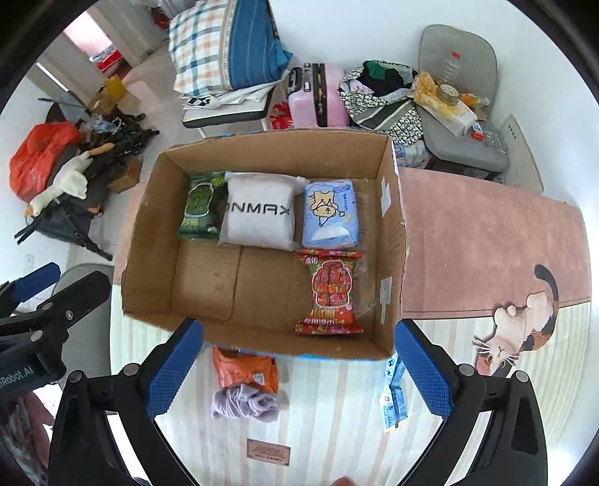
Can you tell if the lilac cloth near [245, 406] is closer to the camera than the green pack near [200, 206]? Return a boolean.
True
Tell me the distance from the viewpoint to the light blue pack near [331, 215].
About 29.3 centimeters.
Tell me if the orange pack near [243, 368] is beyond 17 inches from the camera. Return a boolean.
False
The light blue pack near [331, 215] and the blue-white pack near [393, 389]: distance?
About 25.4 centimeters.
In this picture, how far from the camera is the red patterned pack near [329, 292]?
About 27.2 centimeters.
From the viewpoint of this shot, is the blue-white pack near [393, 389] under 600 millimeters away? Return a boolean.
True
